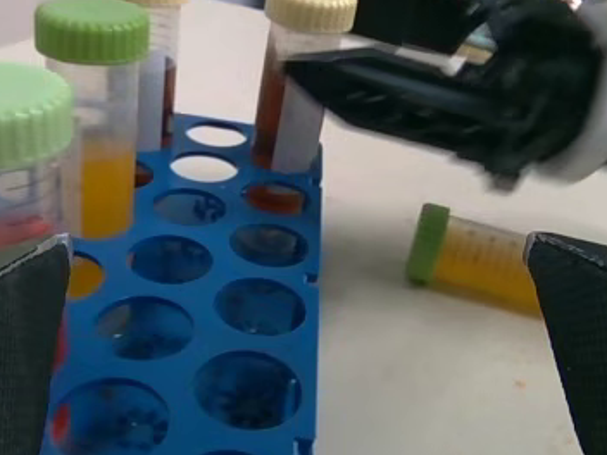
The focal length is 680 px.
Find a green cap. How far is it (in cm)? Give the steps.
Position in the image: (428, 245)
Edge pixels: (417, 281), (437, 206)
Apparent size = sqrt((437 - 417)**2 + (281 - 206)**2) = 78 px
Actual size ~ 3.4 cm
Distance from the camera = focal length * actual size / apparent size = 680 * 3.4 / 78 = 29.6 cm
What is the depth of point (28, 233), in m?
0.16
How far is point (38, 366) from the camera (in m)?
0.09
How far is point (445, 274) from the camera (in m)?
0.30
